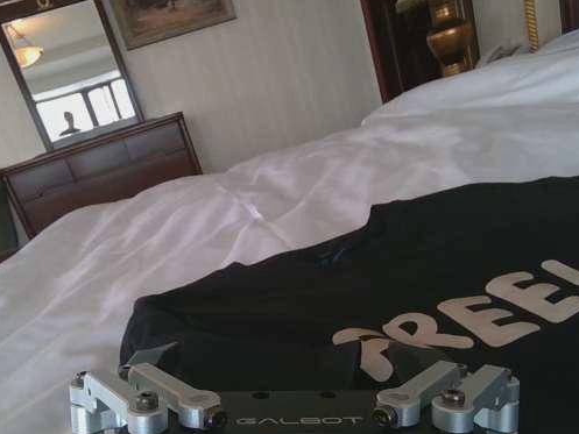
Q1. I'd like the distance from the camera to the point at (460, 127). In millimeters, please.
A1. 852

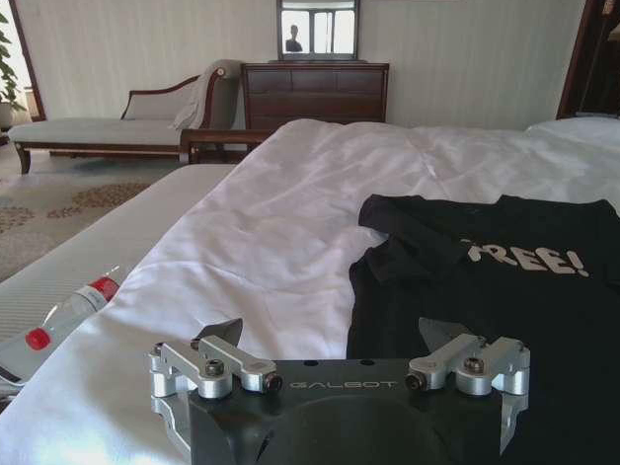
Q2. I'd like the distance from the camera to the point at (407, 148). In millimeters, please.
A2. 1171

